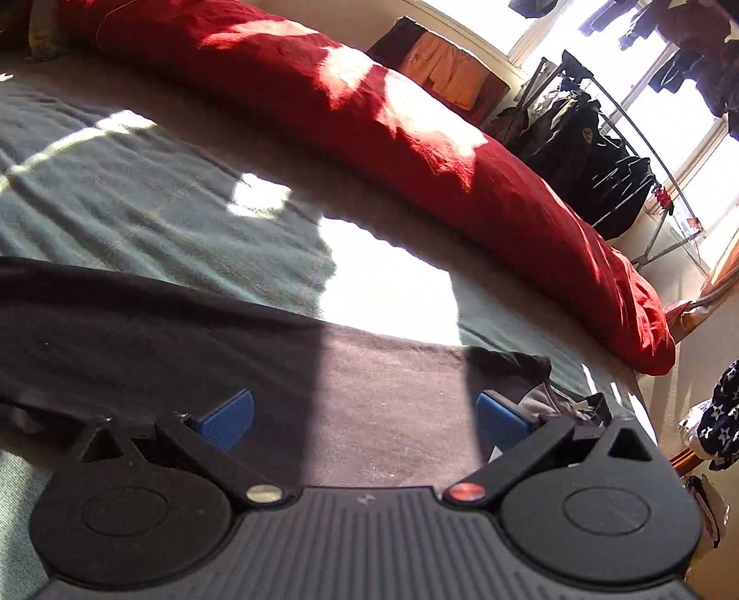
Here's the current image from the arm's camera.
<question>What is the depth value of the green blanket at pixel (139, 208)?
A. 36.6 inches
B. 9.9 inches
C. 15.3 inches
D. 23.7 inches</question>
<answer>B</answer>
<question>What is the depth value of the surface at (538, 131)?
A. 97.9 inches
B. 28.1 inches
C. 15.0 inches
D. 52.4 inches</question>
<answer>D</answer>
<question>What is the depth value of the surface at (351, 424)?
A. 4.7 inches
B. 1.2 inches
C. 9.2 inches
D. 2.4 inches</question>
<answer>C</answer>
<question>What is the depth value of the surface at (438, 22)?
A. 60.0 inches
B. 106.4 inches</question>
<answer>A</answer>
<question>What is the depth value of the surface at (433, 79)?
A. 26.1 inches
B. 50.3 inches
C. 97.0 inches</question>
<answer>B</answer>
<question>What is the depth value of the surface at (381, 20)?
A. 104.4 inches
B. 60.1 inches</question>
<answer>B</answer>
